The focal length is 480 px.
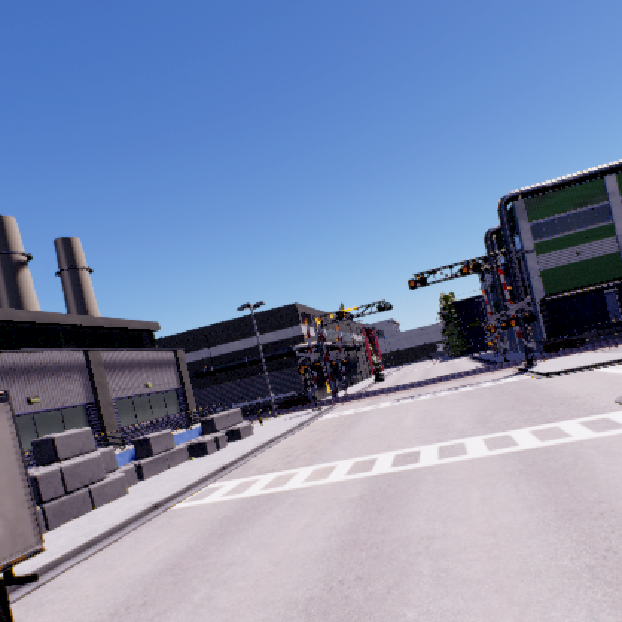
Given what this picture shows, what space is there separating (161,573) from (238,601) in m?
2.81

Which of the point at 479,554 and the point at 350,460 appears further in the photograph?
the point at 350,460

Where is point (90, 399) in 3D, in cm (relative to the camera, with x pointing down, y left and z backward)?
(435, 1046, -2258)

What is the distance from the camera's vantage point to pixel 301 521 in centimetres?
1015

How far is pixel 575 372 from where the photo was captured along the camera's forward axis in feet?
86.7

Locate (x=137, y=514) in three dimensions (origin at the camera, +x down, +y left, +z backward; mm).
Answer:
(6141, 5192, -13725)

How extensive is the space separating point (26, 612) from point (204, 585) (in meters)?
3.64

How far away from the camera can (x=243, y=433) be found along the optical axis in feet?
94.3

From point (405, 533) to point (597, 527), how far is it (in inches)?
121

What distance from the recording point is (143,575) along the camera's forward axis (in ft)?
29.4

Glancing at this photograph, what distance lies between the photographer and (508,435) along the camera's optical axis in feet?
46.7

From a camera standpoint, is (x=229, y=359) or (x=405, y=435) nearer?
(x=405, y=435)

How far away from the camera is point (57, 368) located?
21.3 m

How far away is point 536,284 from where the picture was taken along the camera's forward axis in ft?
150

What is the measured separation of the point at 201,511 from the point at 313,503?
389 cm

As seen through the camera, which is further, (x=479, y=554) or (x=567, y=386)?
(x=567, y=386)

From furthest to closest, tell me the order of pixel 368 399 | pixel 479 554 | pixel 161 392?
pixel 368 399, pixel 161 392, pixel 479 554

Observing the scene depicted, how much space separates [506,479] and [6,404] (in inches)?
387

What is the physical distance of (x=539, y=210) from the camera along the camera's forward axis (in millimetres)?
46445

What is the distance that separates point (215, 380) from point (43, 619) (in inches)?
1818

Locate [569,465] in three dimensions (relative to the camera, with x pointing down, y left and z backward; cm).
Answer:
(341, -567, -987)

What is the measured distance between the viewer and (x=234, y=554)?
29.5ft

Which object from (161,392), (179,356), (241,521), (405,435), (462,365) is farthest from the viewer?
(462,365)
